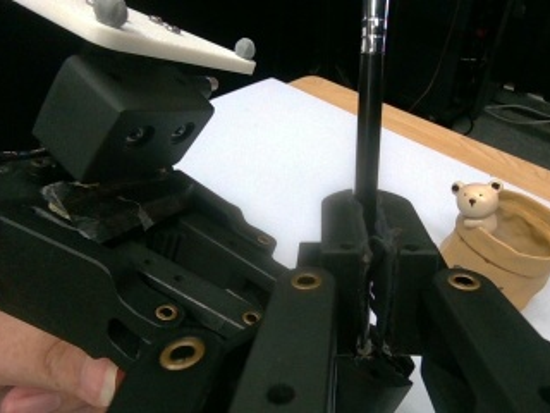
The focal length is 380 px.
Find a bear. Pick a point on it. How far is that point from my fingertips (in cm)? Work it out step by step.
Where the fingertips would meet: at (355, 227), depth ≈ 11.2 cm
Bear: at (476, 195), depth ≈ 25.7 cm
Ahead = object depth - fingertip depth = 25.7 - 11.2 = 14.5 cm
Right of the fingertips ≈ 9.5 cm
Down from the fingertips ≈ -1.4 cm
Straight-line distance = √(ahead² + right² + down²) = √(14.5² + 9.5² + (-1.4)²) = 17.4 cm
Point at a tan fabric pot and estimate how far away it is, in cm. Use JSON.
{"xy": [514, 253], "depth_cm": 25.0}
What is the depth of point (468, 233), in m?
0.272
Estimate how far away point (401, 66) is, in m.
1.645
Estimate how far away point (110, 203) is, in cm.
9.5
